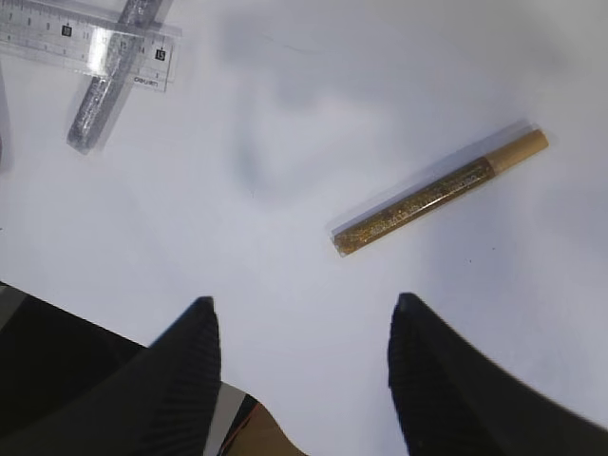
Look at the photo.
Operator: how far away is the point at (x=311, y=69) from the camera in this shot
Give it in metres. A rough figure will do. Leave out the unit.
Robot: 0.26
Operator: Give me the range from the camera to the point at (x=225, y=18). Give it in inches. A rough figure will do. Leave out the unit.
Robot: 10
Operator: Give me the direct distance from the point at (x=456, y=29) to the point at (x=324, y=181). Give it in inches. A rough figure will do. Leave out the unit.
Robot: 4
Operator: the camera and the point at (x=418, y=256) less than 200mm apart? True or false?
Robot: false
